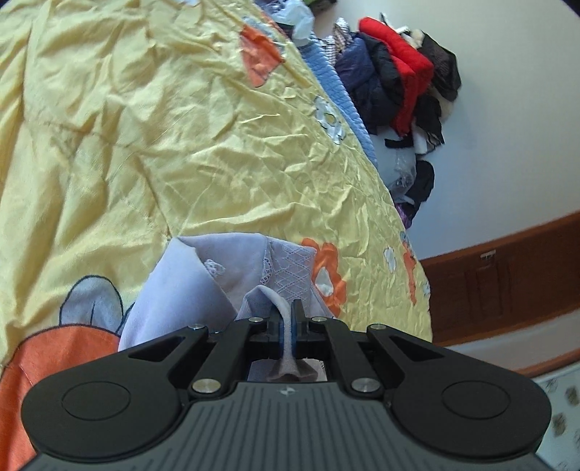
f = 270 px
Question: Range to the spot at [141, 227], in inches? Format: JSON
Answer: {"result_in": 5.4}

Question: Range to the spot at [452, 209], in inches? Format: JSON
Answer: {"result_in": 68.4}

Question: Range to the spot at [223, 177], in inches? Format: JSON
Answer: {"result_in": 7.9}

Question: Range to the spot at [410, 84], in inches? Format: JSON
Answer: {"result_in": 42.4}

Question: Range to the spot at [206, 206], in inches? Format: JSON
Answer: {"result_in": 7.1}

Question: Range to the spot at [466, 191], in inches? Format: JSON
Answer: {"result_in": 64.6}

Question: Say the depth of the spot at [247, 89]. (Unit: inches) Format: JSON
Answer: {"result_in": 10.1}

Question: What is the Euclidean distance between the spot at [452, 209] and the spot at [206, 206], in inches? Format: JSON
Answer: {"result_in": 79.9}

